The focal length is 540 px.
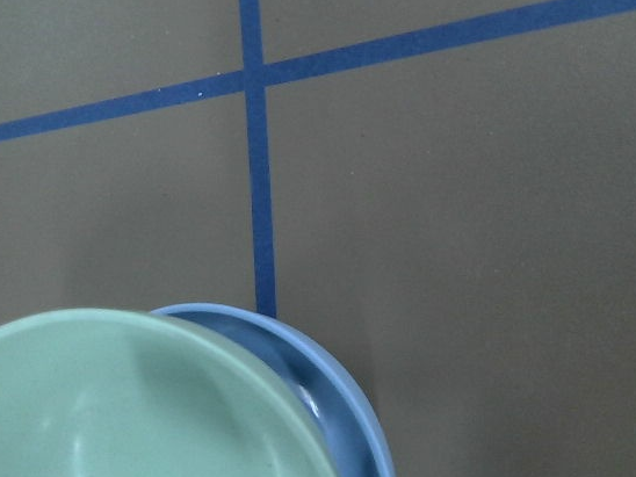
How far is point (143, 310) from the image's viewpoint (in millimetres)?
261

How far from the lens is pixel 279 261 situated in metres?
0.24

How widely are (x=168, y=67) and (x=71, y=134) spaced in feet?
0.22

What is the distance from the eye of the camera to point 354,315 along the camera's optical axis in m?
0.23

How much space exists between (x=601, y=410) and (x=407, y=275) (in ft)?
0.27

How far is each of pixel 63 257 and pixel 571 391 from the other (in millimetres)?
247

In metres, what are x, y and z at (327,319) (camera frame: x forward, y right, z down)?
(0.229, 0.004, 0.035)

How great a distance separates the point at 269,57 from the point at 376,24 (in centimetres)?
5.0

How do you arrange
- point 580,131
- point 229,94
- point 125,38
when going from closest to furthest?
point 580,131 → point 229,94 → point 125,38

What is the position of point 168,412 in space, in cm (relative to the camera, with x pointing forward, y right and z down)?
(19.1, -5.4, 6.3)

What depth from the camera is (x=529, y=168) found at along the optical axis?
0.20 metres

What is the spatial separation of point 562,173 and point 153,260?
184 millimetres

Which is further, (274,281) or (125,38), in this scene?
(125,38)

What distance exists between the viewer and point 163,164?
0.26 metres

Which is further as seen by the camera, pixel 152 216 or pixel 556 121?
pixel 152 216

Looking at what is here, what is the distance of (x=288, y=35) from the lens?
0.24 meters

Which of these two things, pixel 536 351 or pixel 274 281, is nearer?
pixel 536 351

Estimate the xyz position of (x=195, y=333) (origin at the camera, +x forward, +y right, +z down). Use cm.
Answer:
(17.1, -4.0, 3.1)

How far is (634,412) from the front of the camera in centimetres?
19.0

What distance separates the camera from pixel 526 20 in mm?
207

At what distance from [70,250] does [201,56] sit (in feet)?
0.40

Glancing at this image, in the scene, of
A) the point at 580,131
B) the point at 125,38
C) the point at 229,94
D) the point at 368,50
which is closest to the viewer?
the point at 580,131

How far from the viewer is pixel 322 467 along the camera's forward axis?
153 mm
